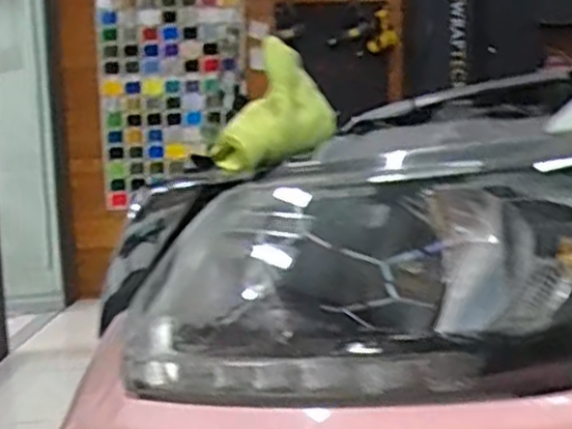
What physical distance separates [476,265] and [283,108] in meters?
0.346

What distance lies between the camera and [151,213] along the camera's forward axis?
3.340ft

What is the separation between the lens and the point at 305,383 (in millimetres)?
504

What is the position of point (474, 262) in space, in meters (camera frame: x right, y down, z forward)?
(0.129, 0.033, 0.532)

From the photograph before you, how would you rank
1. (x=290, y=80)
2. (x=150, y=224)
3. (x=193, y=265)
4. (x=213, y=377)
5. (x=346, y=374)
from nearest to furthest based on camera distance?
(x=346, y=374) < (x=213, y=377) < (x=193, y=265) < (x=290, y=80) < (x=150, y=224)

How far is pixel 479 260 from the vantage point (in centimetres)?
53.2

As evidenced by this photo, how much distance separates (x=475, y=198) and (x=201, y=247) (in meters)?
0.242

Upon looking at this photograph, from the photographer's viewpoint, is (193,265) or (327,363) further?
(193,265)

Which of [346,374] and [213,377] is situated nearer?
[346,374]

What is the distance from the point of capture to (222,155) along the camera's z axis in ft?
2.885

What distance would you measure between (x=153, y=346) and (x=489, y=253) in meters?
0.304

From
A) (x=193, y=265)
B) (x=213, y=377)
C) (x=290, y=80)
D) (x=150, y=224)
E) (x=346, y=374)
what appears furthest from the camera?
(x=150, y=224)

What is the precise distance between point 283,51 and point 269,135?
0.088m

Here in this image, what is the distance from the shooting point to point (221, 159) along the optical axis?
0.870m

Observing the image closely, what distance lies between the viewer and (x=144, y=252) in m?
1.069

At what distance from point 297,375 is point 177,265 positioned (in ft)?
0.692

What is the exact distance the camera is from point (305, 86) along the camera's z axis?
84.4 cm

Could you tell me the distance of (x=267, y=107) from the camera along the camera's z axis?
81.9cm

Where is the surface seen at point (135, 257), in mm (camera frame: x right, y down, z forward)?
(-203, 58, 1064)

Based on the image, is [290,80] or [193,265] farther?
[290,80]

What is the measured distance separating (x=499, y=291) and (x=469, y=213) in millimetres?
58

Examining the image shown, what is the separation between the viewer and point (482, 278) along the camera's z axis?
532 millimetres

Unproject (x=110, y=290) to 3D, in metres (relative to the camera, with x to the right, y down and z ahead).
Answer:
(-0.235, 0.102, 1.061)
